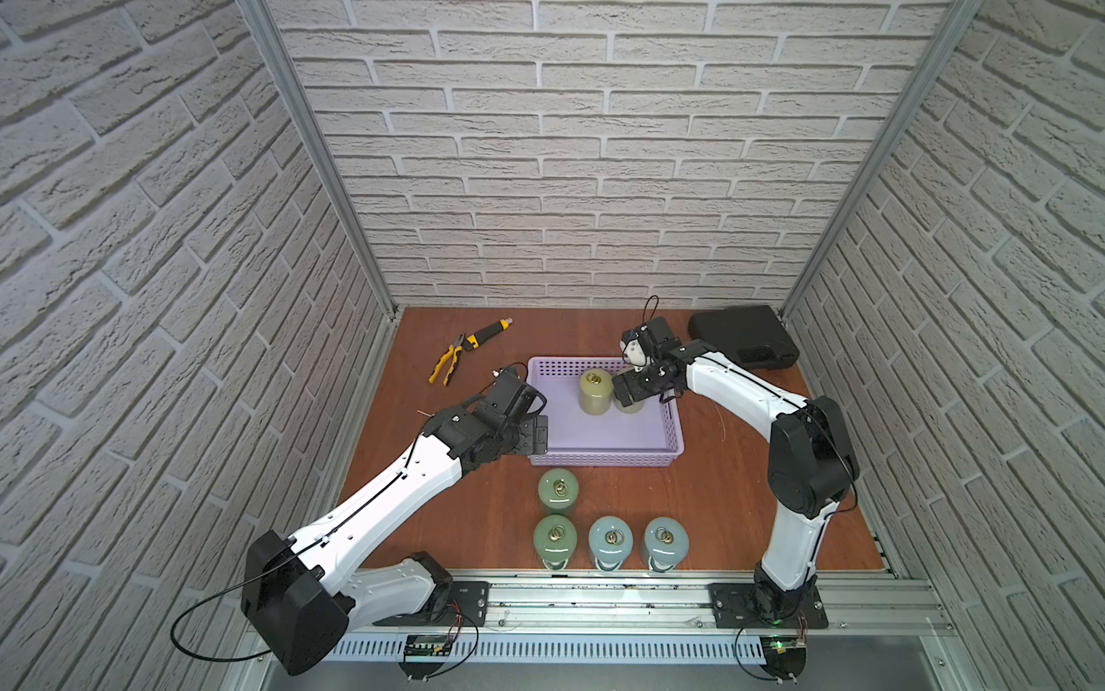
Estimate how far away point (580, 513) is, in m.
0.872
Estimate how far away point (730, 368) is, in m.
0.627
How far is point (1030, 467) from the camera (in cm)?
60.5
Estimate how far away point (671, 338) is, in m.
0.754
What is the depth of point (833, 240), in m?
1.039
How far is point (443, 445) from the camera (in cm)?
51.4
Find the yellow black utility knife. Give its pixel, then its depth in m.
(472, 341), 1.128 m
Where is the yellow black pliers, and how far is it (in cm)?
(455, 348), 111.4 cm
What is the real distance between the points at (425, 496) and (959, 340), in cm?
88.7
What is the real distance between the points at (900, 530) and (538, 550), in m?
0.740
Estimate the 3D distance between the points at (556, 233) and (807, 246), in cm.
66.4
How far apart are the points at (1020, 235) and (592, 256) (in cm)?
79.9
